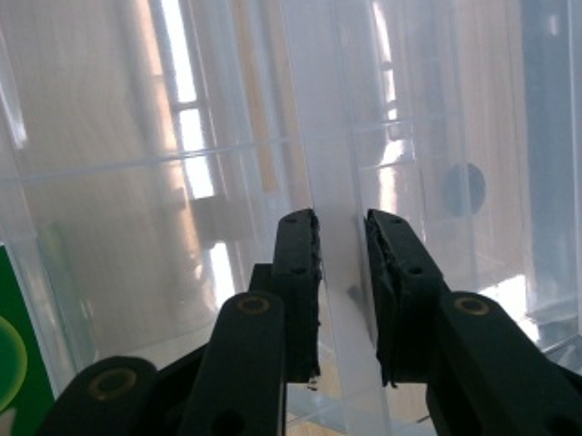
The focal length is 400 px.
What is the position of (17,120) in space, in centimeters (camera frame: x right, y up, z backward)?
(-15.1, 5.4, -22.4)

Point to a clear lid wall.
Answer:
(341, 164)

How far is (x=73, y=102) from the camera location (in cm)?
23.0

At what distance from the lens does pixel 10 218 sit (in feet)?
0.729

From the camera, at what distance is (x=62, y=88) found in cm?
22.9

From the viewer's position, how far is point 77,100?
231 mm

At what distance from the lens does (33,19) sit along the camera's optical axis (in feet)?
0.728

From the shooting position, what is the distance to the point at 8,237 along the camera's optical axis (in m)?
0.221

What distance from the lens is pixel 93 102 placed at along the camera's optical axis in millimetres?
232

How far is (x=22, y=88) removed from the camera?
0.734 feet
